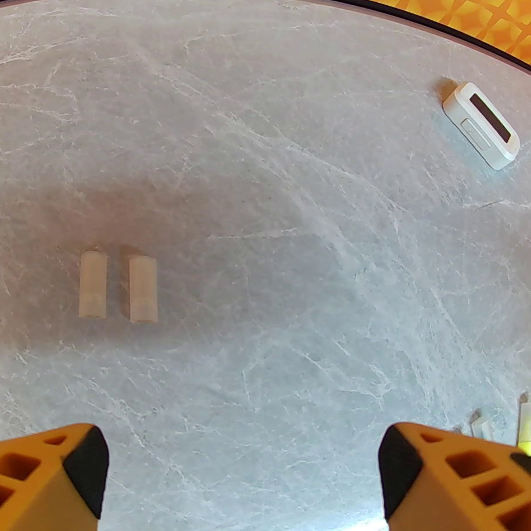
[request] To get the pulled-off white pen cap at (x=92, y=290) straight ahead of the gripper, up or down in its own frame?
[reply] down
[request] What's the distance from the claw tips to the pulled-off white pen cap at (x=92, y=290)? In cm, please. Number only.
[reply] 14
